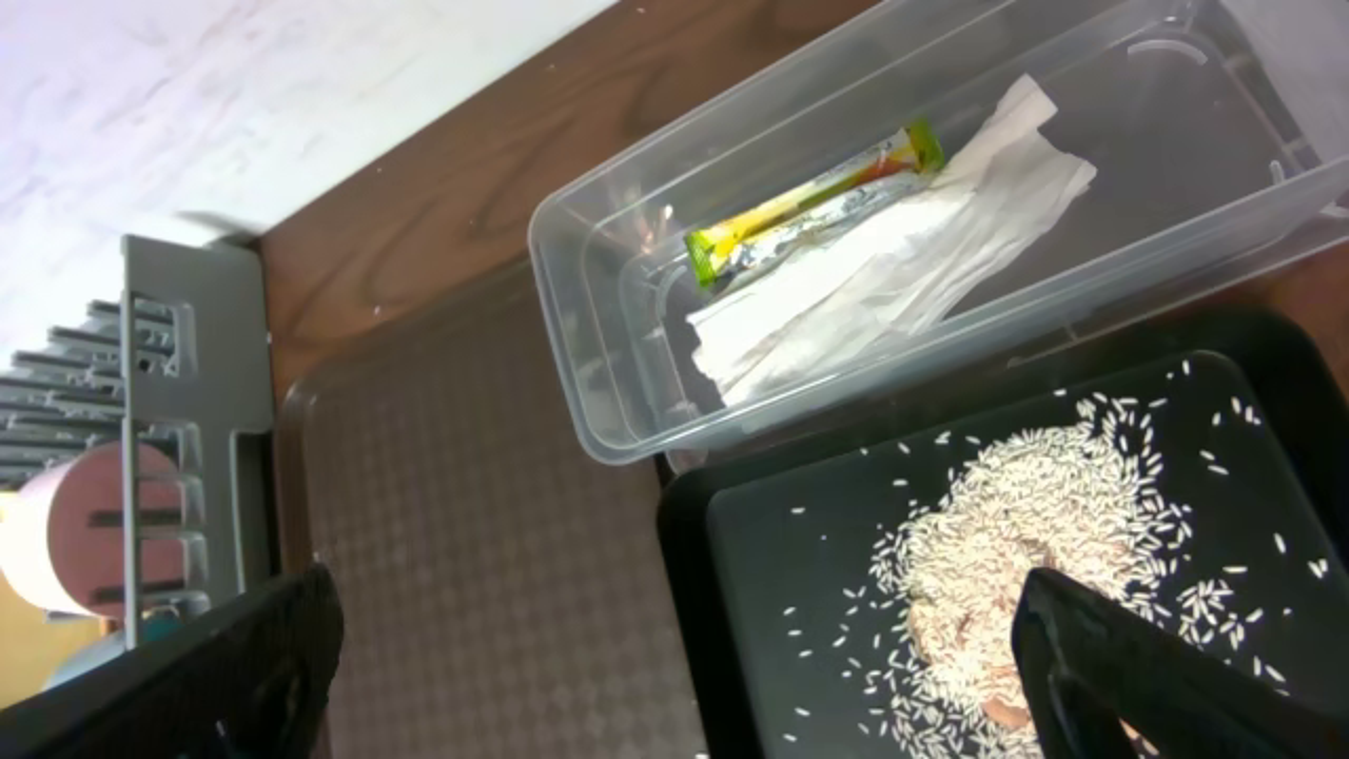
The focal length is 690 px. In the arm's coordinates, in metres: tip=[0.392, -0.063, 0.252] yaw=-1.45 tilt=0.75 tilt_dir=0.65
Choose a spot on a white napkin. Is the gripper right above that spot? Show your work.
White napkin: at (865, 287)
Where the gripper would land: (905, 551)
Offset right in the picture ≈ -0.011 m
Offset up in the picture ≈ 0.127 m
Picture right, in the arm's axes = (cos(yaw), sin(yaw)) = (cos(-1.45), sin(-1.45)) = (0.121, -0.993)
Picture up, in the arm's axes = (-sin(yaw), cos(yaw)) = (0.993, 0.121)
Move = offset right × picture right + offset up × picture up = -0.011 × (0.121, -0.993) + 0.127 × (0.993, 0.121) = (0.125, 0.026) m
Target = tip + move = (0.392, -0.063) + (0.125, 0.026) = (0.517, -0.037) m
Length of the move = √(0.125² + 0.026²) = 0.128 m
Lined up (within 0.02 m)? 0.128 ≥ 0.02, so no
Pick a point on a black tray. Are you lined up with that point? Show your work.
Black tray: at (761, 559)
Where the gripper would land: (905, 551)
Offset right in the picture ≈ -0.071 m
Offset up in the picture ≈ -0.006 m
Picture right, in the arm's axes = (cos(yaw), sin(yaw)) = (cos(-1.45), sin(-1.45)) = (0.121, -0.993)
Picture up, in the arm's axes = (-sin(yaw), cos(yaw)) = (0.993, 0.121)
Move = offset right × picture right + offset up × picture up = -0.071 × (0.121, -0.993) + (-0.006) × (0.993, 0.121) = (-0.015, 0.070) m
Target = tip + move = (0.392, -0.063) + (-0.015, 0.070) = (0.377, 0.007) m
Length of the move = √((-0.015)² + 0.070²) = 0.072 m
Lined up (within 0.02 m)? 0.072 ≥ 0.02, so no
